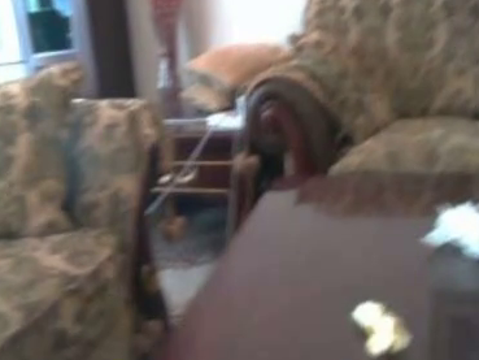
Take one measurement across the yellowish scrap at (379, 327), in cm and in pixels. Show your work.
Physical size ≈ 4.6 cm
Edges: (364, 334), (400, 319)
Size in the image = √((400 − 364)² + (334 − 319)²) = 39 px
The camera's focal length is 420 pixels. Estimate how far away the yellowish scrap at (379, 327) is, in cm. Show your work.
Depth = focal length × physical size / size in the image = 420 × 4.6 / 39 = 49.5 cm
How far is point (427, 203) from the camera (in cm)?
81.5
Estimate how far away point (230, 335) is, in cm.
51.4
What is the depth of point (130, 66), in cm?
262.1
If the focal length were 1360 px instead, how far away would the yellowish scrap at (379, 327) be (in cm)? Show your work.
Depth = focal length × physical size / size in the image = 1360 × 4.6 / 39 = 160.4 cm
